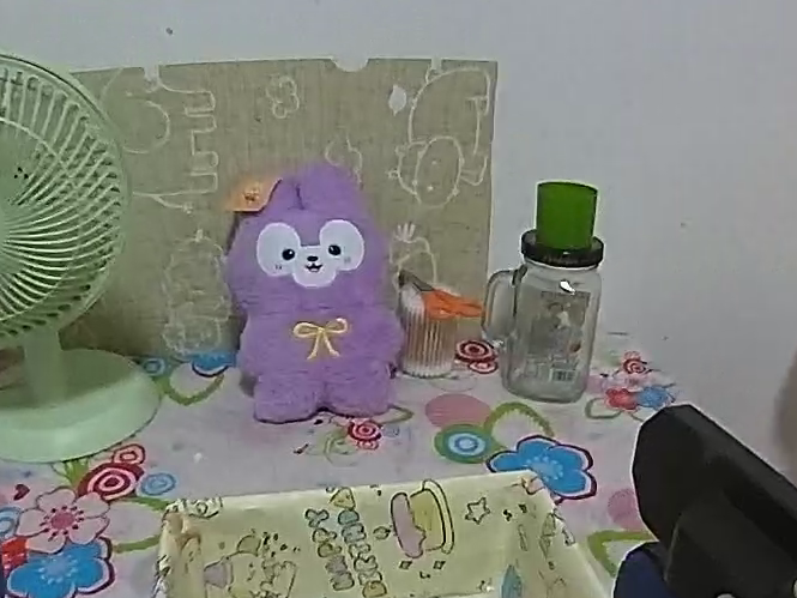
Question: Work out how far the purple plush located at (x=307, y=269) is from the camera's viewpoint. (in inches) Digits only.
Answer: 23.9

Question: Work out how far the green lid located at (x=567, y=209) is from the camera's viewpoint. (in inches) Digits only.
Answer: 22.4

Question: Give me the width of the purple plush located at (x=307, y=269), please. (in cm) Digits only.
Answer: 12.7

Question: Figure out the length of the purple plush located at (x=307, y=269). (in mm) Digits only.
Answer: 211

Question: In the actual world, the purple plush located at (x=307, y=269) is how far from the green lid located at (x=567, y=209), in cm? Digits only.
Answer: 22.0

